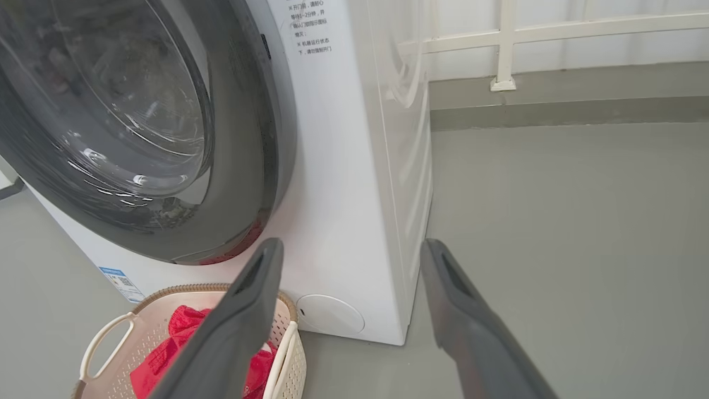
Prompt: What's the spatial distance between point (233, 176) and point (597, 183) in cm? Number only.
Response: 70.6

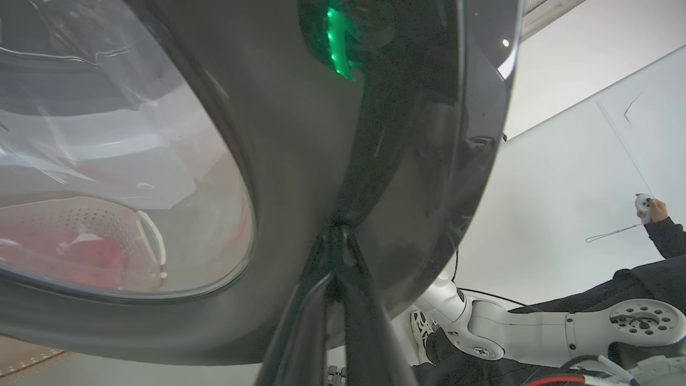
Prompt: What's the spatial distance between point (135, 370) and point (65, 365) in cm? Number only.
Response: 9.9

